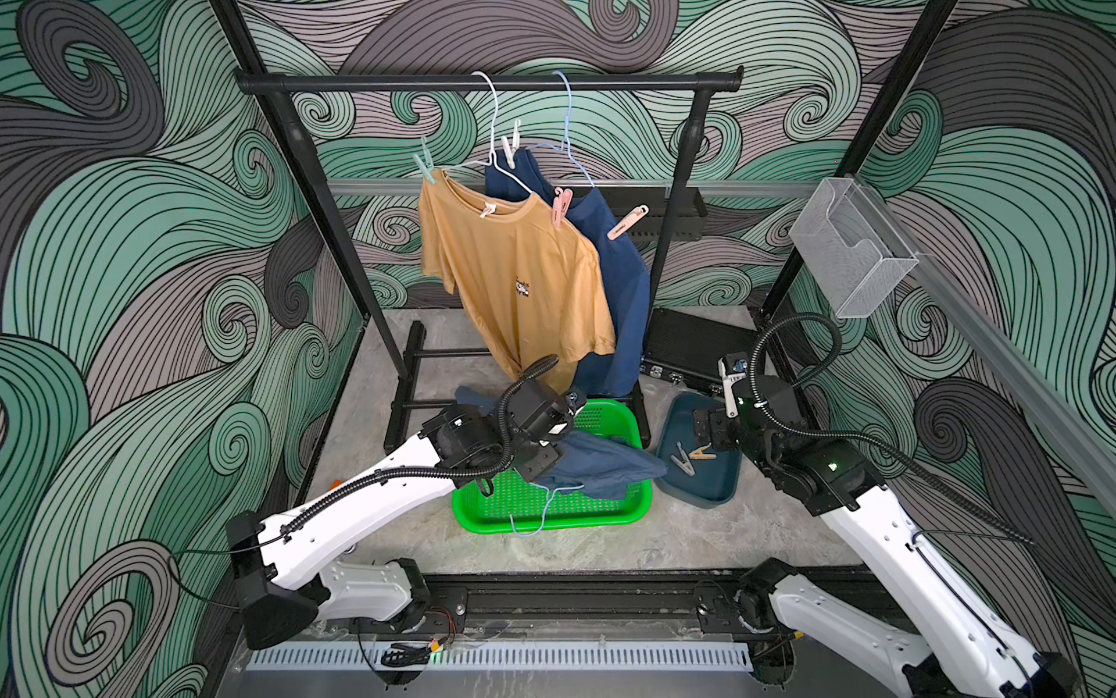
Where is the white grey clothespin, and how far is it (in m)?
(684, 462), 0.919 m
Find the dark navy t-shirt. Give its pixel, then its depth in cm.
(589, 212), 64.0 cm
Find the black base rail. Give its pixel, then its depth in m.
(515, 606), 0.762 m
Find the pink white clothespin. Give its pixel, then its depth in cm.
(629, 220), 58.3 cm
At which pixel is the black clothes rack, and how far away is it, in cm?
(403, 404), 98.8 cm
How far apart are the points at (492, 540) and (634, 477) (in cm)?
30.4
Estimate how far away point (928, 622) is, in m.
0.407
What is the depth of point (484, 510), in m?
0.865
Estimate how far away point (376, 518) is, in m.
0.429
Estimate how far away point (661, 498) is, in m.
0.885
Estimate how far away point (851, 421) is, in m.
0.945
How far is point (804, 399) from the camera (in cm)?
110.4
